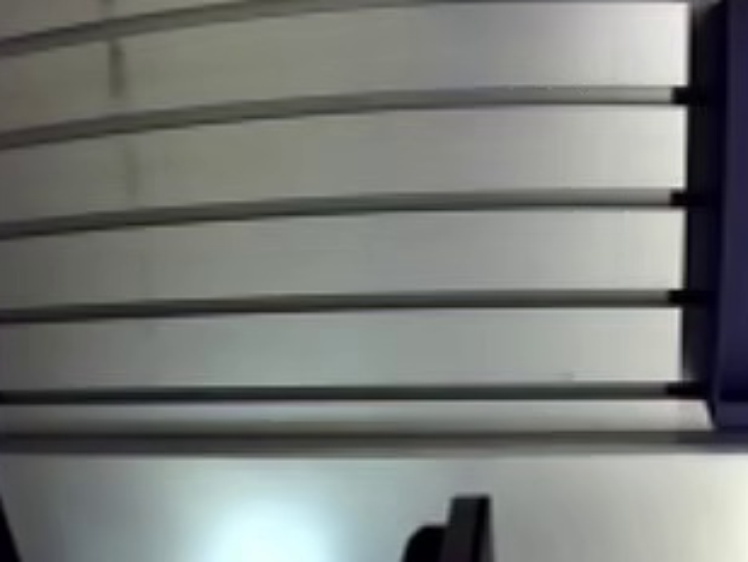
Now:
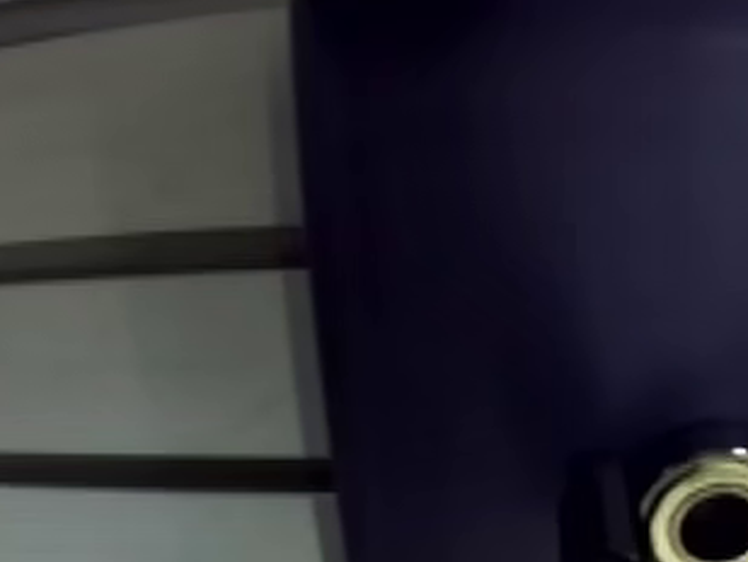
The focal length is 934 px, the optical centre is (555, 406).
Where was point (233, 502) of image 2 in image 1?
[646, 213]
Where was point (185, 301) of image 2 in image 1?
[641, 117]
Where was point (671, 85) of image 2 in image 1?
out of view
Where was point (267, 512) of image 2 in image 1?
[661, 217]
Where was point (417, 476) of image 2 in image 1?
[738, 193]
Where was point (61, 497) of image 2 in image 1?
[553, 214]
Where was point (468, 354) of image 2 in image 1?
out of view
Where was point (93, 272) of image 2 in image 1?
[594, 104]
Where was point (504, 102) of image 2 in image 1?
out of view
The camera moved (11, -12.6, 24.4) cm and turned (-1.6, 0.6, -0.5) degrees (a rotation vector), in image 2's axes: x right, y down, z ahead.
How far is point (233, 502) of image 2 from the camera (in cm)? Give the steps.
In image 1: (646, 213)
Lens distortion: too large to triangulate
Depth by eye ≈ 19.5 cm
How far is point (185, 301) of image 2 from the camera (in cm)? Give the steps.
In image 1: (641, 117)
Lens distortion: too large to triangulate
Depth by eye ≈ 17.4 cm
